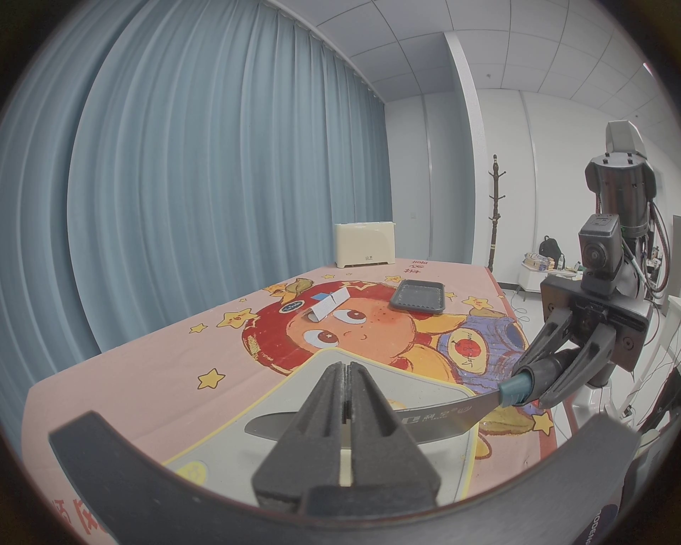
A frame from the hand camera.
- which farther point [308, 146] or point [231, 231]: point [308, 146]
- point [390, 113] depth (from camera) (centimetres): 235
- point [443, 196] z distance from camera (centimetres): 236
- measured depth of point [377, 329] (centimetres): 29
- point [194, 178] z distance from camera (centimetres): 67
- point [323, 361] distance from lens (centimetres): 22
